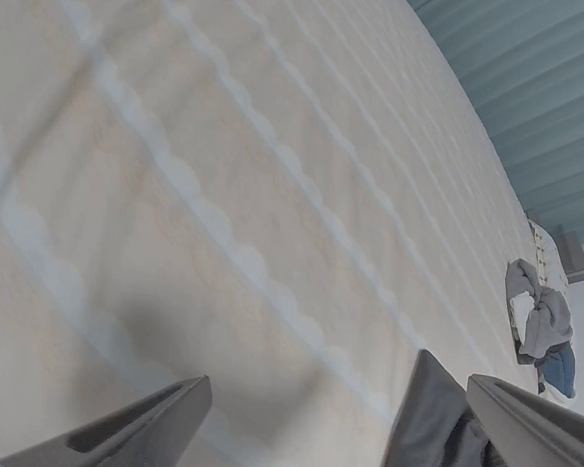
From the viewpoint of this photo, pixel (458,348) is 11 inches away.
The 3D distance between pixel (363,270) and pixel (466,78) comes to 59 inches.
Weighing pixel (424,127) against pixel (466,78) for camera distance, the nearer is pixel (424,127).
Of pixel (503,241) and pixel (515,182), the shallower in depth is pixel (503,241).
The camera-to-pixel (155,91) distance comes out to 6 inches.
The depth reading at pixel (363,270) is 8 inches.
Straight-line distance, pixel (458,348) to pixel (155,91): 14 inches.
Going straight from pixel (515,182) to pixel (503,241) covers 43 inches.
